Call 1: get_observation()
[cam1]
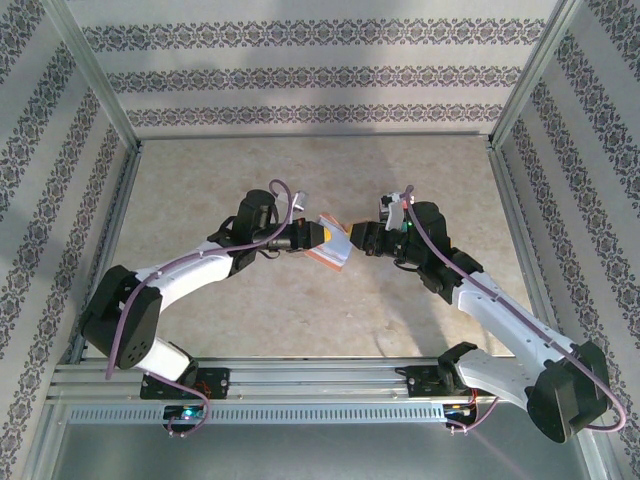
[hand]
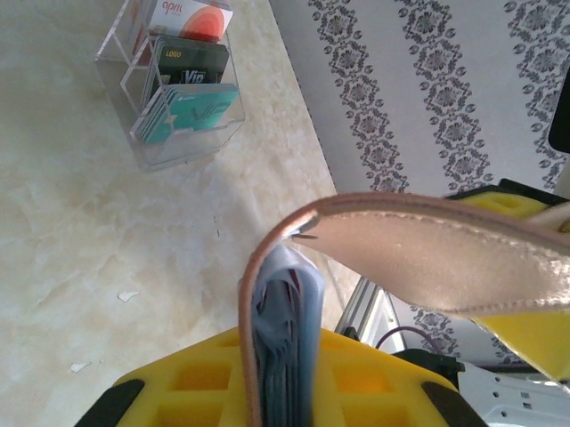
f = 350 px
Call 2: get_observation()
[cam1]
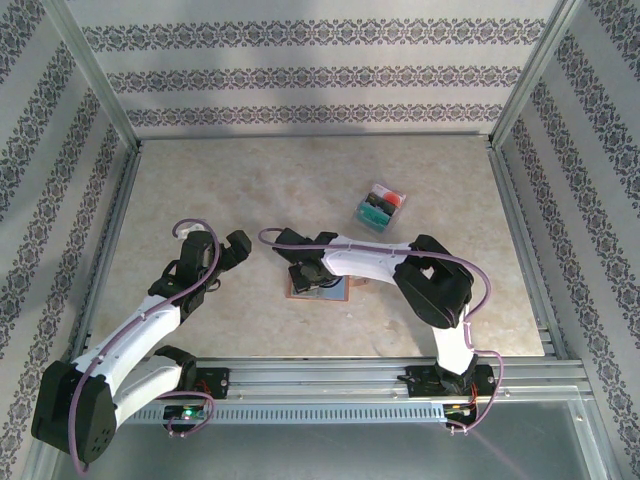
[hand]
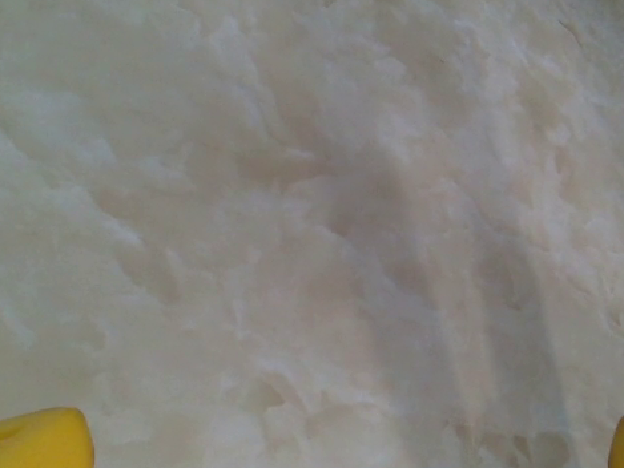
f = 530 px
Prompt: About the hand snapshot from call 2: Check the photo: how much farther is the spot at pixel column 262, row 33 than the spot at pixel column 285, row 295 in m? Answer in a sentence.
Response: My estimate is 0.037 metres.

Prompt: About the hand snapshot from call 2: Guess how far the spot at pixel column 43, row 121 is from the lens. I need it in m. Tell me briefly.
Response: Roughly 0.198 metres.

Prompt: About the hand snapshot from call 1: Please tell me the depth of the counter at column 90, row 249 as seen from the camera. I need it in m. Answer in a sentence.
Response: The depth is 0.233 metres.

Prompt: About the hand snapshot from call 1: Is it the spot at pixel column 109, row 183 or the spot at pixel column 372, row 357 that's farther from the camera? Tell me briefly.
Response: Farther: the spot at pixel column 109, row 183

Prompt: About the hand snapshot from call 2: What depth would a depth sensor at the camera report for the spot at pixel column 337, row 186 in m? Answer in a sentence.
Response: I'd estimate 0.247 metres.

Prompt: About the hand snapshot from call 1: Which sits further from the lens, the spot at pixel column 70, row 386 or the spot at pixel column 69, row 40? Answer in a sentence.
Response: The spot at pixel column 69, row 40 is further away.

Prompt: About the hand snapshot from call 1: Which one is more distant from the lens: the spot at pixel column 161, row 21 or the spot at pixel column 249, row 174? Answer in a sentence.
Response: That's the spot at pixel column 249, row 174.

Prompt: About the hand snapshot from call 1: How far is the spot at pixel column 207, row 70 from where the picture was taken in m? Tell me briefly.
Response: Somewhere near 0.303 metres.

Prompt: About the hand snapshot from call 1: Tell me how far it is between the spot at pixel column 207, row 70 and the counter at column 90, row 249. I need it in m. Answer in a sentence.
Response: That's roughly 0.176 metres.

